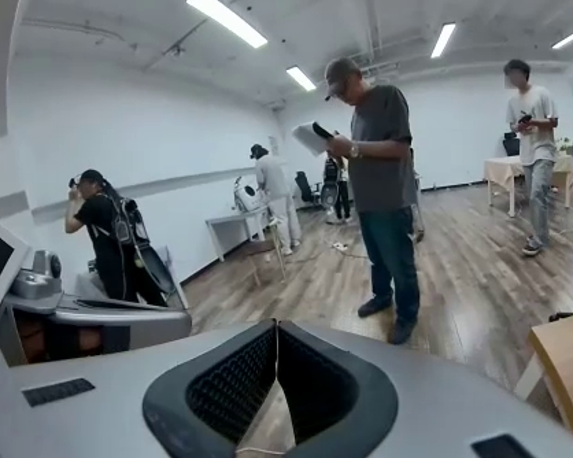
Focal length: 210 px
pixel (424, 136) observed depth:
3.951 m.
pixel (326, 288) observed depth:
1.914 m.
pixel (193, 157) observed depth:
2.728 m.
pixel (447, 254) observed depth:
1.851 m.
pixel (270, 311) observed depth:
1.771 m.
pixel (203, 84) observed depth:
2.793 m.
